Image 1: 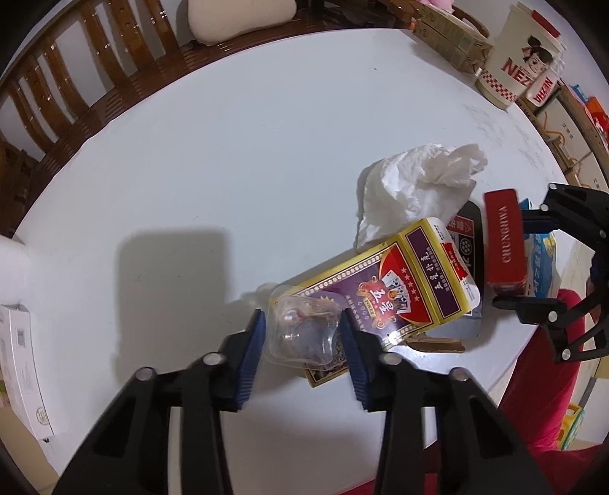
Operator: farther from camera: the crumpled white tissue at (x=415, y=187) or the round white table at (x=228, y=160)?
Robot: the round white table
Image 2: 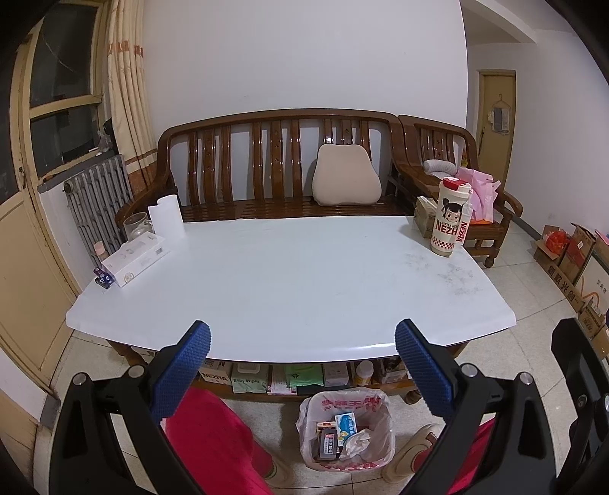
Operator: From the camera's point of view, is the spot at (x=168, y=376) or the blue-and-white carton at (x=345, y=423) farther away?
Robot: the blue-and-white carton at (x=345, y=423)
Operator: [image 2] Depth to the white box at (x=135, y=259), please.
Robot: ~48.7 cm
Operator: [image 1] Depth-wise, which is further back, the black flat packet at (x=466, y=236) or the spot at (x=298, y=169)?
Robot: the spot at (x=298, y=169)
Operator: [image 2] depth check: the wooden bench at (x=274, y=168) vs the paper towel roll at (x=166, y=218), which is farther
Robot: the wooden bench
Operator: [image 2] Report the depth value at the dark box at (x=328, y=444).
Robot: ~51.9 cm
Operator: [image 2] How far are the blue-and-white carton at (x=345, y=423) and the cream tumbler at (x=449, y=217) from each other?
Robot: ~65.3 cm
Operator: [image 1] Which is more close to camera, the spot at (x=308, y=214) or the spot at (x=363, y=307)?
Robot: the spot at (x=363, y=307)
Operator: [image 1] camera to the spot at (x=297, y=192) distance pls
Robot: ~16.6 cm
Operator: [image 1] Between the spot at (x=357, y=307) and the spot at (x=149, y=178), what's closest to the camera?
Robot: the spot at (x=357, y=307)
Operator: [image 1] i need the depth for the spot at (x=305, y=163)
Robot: ~17.2 cm
